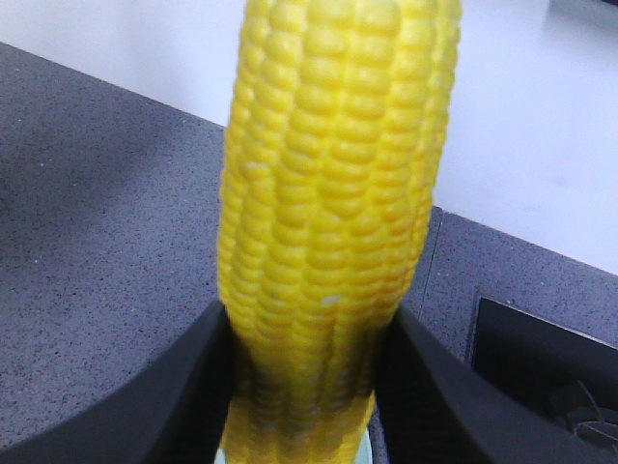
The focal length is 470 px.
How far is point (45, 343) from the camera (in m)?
0.380
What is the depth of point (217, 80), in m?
0.517
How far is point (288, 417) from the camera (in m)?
0.107
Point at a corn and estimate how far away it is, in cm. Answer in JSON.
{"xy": [335, 135], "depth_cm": 8.0}
